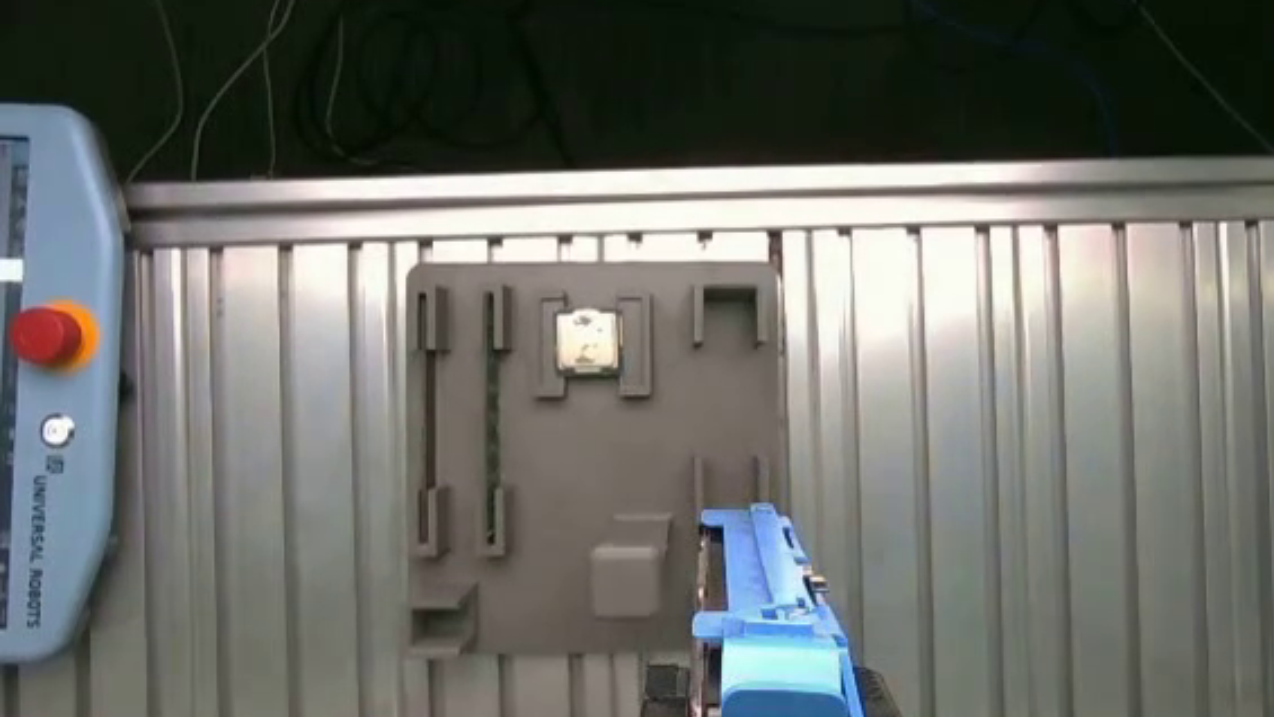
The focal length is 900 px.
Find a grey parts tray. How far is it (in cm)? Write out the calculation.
Pixel: (598, 404)
Opposite edges: (595, 267), (595, 650)
Size in pixels = 650 - 267 = 383 px
Physical size ≈ 21.2 cm
Distance from the camera = focal length · physical size / size in pixels = 900 · 21.2 / 383 = 49.8 cm
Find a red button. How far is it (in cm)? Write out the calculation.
Pixel: (48, 337)
Opposite edges: (38, 365), (52, 310)
Size in pixels = √((52 - 38)² + (365 - 310)²) = 57 px
Physical size ≈ 2.8 cm
Distance from the camera = focal length · physical size / size in pixels = 900 · 2.8 / 57 = 44.2 cm
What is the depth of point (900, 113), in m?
1.349
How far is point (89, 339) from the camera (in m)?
0.463
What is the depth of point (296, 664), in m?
0.497
